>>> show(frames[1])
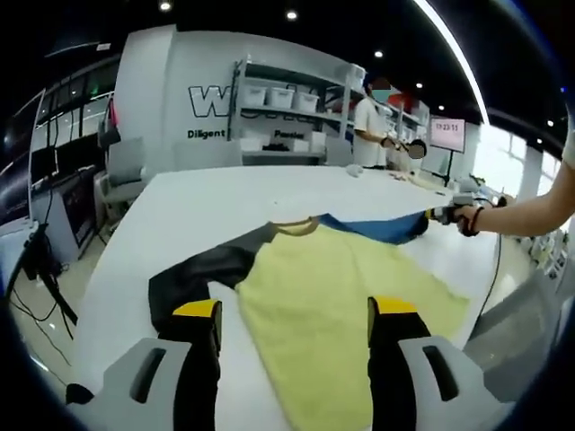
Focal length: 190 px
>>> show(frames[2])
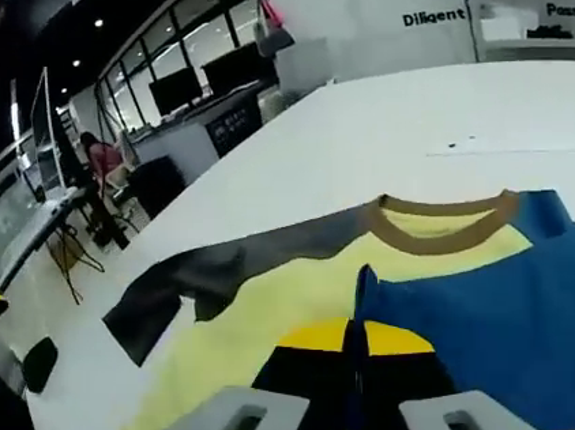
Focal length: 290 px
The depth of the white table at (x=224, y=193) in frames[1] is 24.9 inches.
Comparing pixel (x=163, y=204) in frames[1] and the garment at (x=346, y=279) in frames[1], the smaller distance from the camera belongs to the garment at (x=346, y=279) in frames[1].
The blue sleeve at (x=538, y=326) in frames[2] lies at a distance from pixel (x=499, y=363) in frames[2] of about 1.3 inches.
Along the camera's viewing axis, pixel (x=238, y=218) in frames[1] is 18.6 inches out.
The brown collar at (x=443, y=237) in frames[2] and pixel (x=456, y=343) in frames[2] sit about 3.7 inches from each other.
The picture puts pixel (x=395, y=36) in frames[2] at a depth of 77.4 inches.
